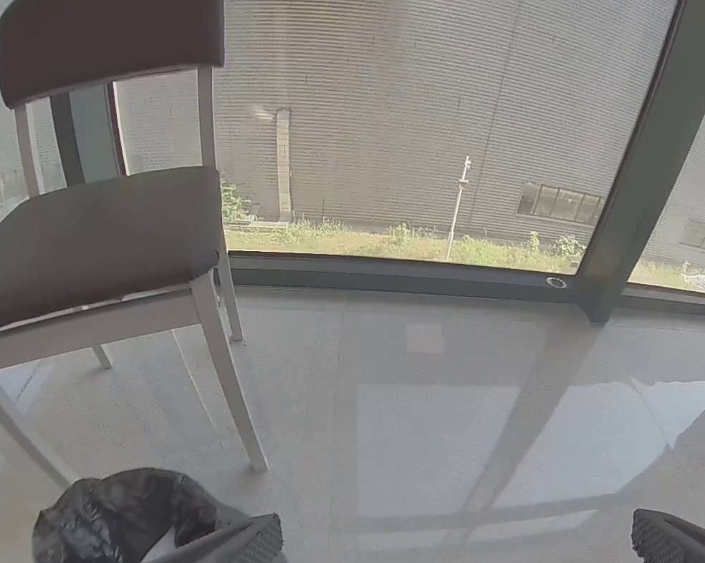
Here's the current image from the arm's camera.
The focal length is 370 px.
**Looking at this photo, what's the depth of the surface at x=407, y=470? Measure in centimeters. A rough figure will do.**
roughly 63 centimeters

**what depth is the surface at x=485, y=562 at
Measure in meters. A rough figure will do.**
roughly 0.48 meters

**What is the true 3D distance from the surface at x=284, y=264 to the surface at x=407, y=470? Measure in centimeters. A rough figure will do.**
roughly 69 centimeters

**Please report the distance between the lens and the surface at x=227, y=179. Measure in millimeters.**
roughly 1037 millimeters

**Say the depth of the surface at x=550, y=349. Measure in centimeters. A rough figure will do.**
roughly 90 centimeters

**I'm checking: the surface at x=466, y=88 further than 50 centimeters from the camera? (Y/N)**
Y

